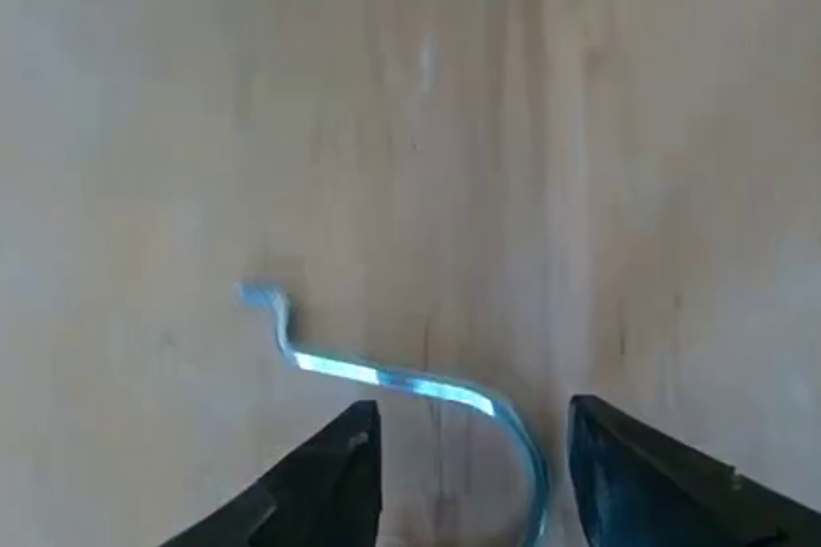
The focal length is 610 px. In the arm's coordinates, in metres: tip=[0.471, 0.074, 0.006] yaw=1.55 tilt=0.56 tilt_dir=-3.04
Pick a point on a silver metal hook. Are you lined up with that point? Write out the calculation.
Silver metal hook: pixel (461, 395)
Going straight down, the gripper lands at: (470, 433)
Error right in the image ≈ -0.001 m
Error up in the image ≈ 0.007 m
Image right, in the arm's axes = (cos(yaw), sin(yaw)) = (cos(1.55), sin(1.55)) = (0.021, 1.000)
Image up, in the arm's axes = (-sin(yaw), cos(yaw)) = (-1.000, 0.021)
Move = error right · image right + error up · image up = -0.001 · (0.021, 1.000) + 0.007 · (-1.000, 0.021) = (-0.007, -0.001) m
Target = tip + move = (0.471, 0.074) + (-0.007, -0.001) = (0.464, 0.073) m
Length of the move = √((-0.007)² + (-0.001)²) = 0.007 m
Lined up (within 0.02 m)? 0.007 < 0.02, so yes
